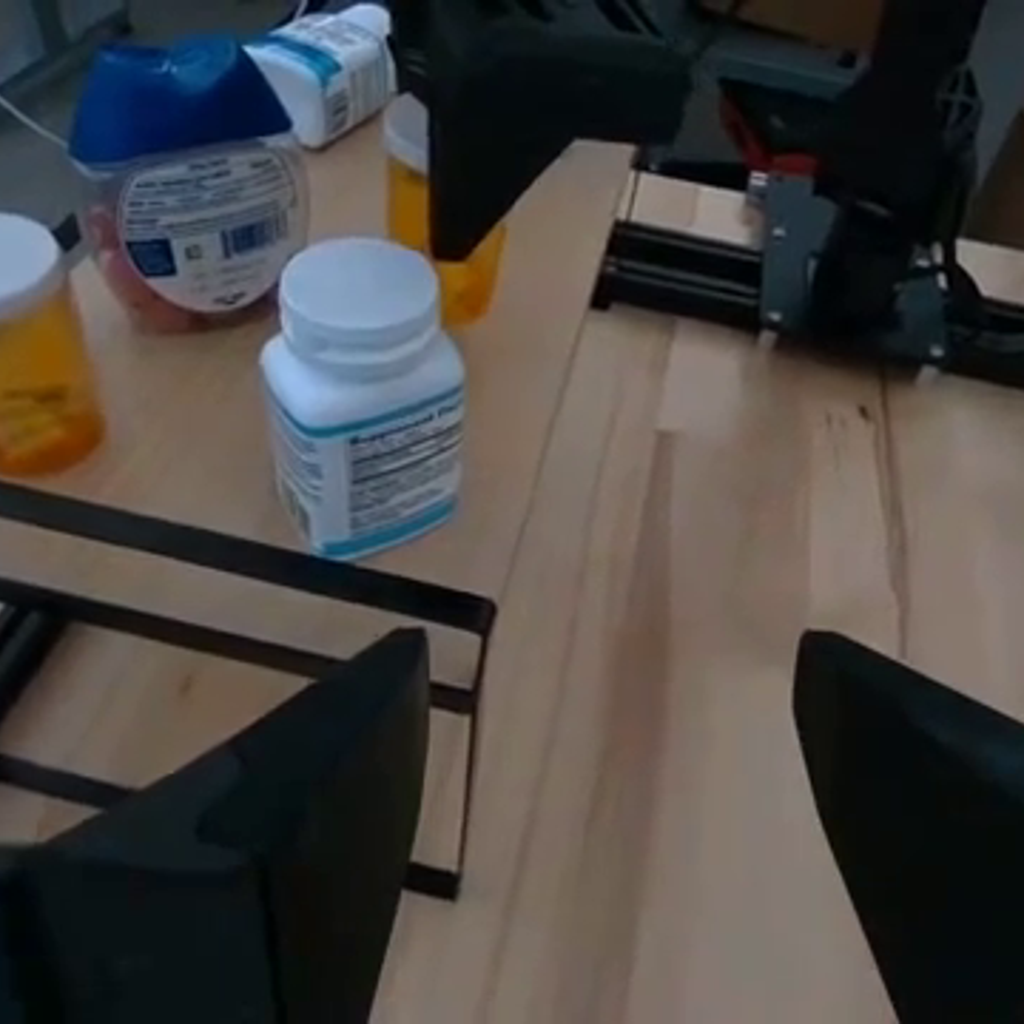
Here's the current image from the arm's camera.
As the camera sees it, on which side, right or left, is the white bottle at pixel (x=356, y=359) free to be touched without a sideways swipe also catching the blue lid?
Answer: Right.
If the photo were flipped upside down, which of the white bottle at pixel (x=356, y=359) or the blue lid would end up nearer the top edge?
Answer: The white bottle.
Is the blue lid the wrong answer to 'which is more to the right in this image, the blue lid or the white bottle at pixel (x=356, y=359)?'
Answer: Yes.
